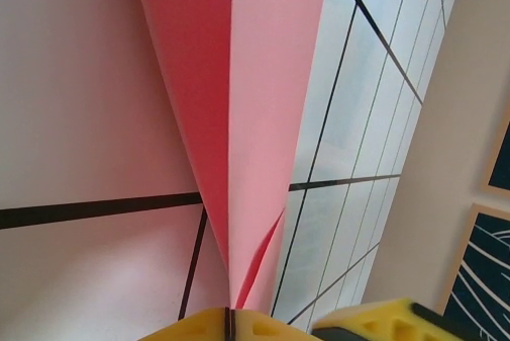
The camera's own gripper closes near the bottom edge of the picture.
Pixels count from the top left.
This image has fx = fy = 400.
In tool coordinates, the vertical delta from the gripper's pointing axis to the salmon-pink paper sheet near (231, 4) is 6.8 centimetres up.
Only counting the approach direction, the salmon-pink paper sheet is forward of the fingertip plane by 4.0 centimetres.
